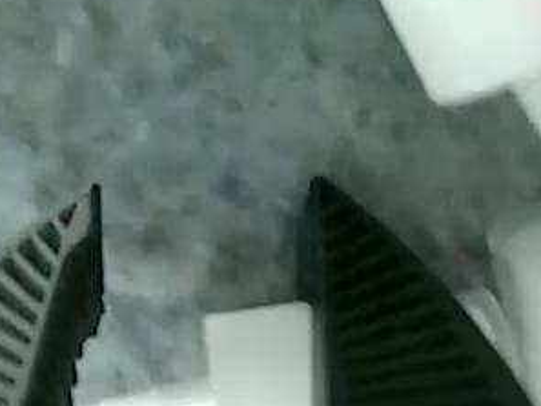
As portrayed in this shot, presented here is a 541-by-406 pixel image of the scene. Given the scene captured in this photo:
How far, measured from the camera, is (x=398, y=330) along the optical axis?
0.105 metres

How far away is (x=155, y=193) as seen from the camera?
0.458ft

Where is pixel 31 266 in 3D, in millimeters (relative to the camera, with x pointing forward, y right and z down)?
(112, -33, 9)

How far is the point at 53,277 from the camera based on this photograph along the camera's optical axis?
0.364 ft

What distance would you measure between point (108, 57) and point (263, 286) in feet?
0.157

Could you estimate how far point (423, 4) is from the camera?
11.4 centimetres

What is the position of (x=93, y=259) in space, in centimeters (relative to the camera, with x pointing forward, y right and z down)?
(12.4, -2.7, 0.9)

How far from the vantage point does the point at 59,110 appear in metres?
0.134

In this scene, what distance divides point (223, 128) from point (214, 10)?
0.020m

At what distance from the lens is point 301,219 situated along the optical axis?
14.1 centimetres

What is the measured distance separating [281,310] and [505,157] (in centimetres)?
4.4

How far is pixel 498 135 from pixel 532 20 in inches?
1.12

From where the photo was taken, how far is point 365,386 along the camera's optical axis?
9.5 cm

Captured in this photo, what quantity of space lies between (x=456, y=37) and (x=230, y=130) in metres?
0.040

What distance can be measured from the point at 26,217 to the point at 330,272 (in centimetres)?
5.7

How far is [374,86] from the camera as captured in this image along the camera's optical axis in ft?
0.437

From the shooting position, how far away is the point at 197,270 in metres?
0.145

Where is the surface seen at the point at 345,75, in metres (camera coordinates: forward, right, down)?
(0.133, 0.012, -0.021)
